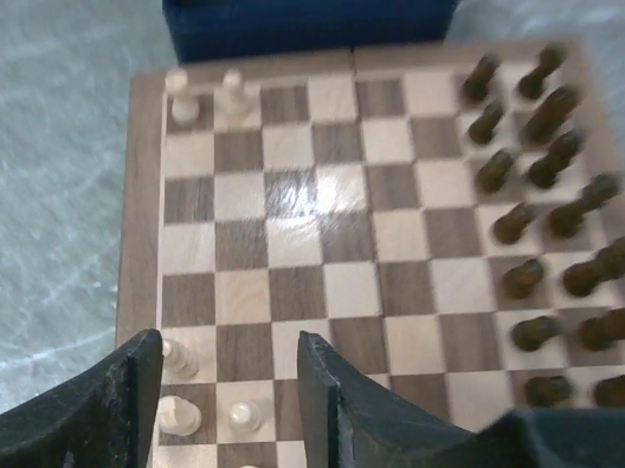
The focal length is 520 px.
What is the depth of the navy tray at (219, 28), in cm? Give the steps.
True span ≈ 17.4 cm
Opposite edges: (169, 31), (446, 31)
Span in pixels = 446 − 169 = 277 px
Distance from the camera = focal length × true span ÷ span in pixels = 520 × 17.4 ÷ 277 = 32.7 cm
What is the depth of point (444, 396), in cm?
25.4
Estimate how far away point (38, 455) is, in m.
0.065
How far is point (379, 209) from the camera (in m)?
0.289
